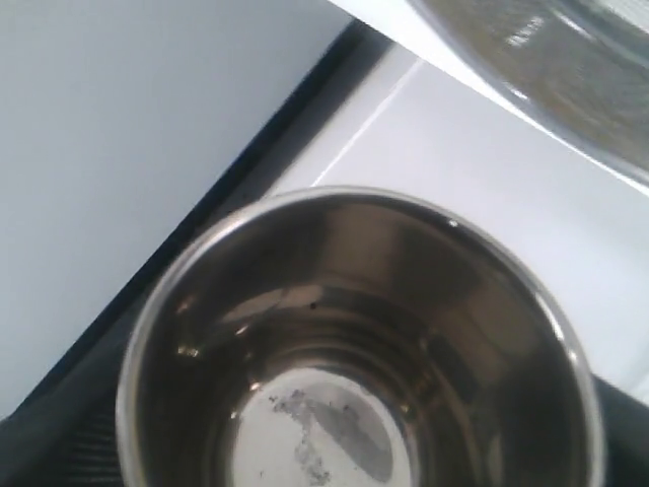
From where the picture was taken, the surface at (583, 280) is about 72 cm away.
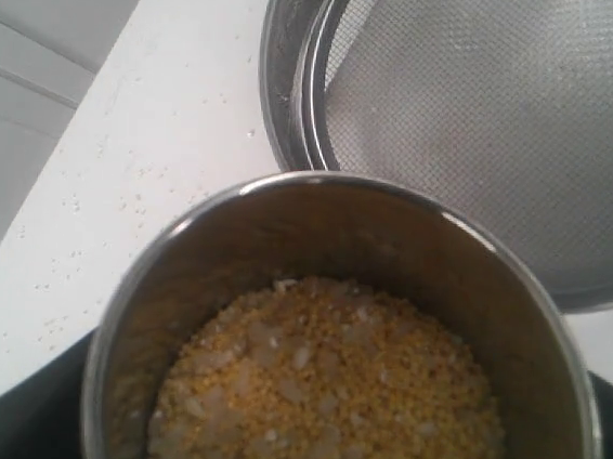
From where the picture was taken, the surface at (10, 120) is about 35 cm away.
